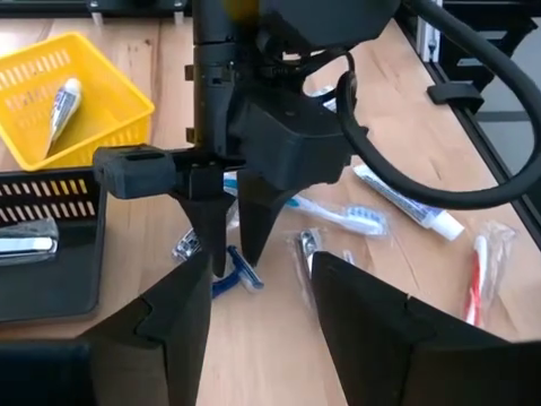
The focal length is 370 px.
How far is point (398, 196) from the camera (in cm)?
31.4
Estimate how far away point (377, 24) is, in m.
0.15
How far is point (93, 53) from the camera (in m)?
0.35
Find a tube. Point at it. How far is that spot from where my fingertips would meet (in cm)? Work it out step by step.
Where the fingertips would meet: at (265, 271), depth ~ 11.0 cm
Tube: at (435, 219), depth ~ 30.0 cm
Ahead = object depth - fingertip depth = 30.0 - 11.0 = 19.0 cm
Right of the fingertips ~ 15.8 cm
Down from the fingertips ~ -0.8 cm
Total distance = sqrt(ahead**2 + right**2 + down**2) = sqrt(19.0**2 + 15.8**2 + (-0.8)**2) = 24.7 cm
